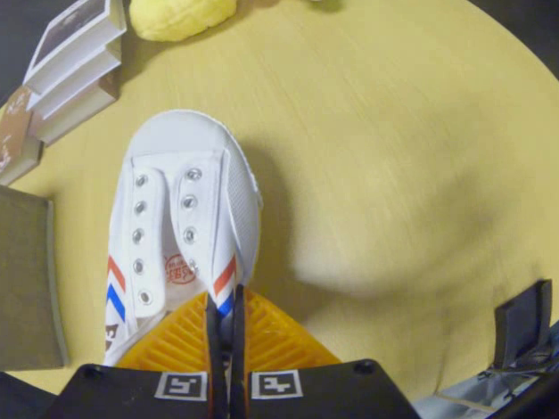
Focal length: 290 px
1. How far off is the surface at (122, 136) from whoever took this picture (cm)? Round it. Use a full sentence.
The distance between the lens and the surface at (122, 136) is 32 centimeters.
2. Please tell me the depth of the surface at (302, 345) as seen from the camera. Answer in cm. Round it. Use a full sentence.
The surface at (302, 345) has a depth from the camera of 10 centimeters.
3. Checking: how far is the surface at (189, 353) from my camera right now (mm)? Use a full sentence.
The camera is separated from the surface at (189, 353) by 91 millimeters.
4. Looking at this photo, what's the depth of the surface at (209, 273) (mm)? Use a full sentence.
The camera sees the surface at (209, 273) at a depth of 130 millimeters.
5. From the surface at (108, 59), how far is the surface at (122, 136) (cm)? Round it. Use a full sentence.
From the surface at (108, 59) to the surface at (122, 136) it is 13 centimeters.
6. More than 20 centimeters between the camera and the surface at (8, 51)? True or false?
true
